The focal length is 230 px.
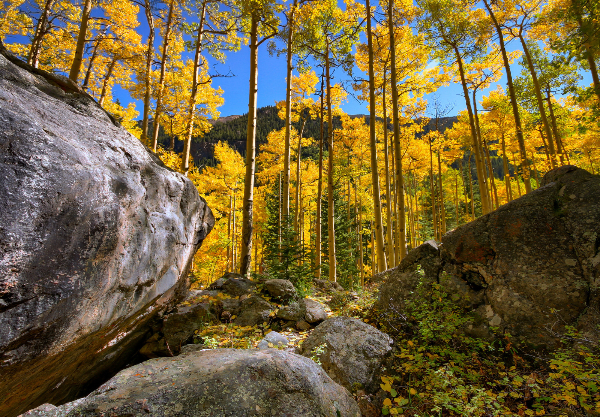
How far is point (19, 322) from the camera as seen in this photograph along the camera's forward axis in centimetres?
154

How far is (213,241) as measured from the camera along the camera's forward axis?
1341 cm

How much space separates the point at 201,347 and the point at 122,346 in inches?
49.1

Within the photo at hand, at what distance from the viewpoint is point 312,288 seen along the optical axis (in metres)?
6.73

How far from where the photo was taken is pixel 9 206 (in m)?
1.47

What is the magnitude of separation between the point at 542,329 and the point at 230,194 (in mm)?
14759

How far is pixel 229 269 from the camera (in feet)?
54.7

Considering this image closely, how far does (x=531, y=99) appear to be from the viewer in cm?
923

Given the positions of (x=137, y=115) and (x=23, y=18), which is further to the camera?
(x=137, y=115)

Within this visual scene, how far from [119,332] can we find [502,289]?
16.1 ft

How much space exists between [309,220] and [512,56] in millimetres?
13681

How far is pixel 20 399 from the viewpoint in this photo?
6.90ft

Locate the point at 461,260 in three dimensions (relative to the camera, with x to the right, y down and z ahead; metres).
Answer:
(2.50, 0.81, 3.62)

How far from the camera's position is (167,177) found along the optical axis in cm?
317

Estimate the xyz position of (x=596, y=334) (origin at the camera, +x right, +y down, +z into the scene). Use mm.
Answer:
(2999, 1269, 2371)

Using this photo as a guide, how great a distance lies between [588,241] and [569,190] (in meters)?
0.75

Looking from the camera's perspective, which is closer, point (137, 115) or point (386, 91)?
point (386, 91)

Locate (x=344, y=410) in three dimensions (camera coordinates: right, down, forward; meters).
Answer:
(0.34, 1.56, 1.80)

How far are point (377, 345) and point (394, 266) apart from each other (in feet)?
21.4

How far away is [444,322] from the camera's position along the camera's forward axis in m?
3.20

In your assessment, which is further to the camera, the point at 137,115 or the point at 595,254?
the point at 137,115

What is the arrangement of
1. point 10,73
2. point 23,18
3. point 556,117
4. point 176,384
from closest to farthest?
1. point 176,384
2. point 10,73
3. point 23,18
4. point 556,117

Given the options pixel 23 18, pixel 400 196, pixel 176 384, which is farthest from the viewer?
pixel 23 18
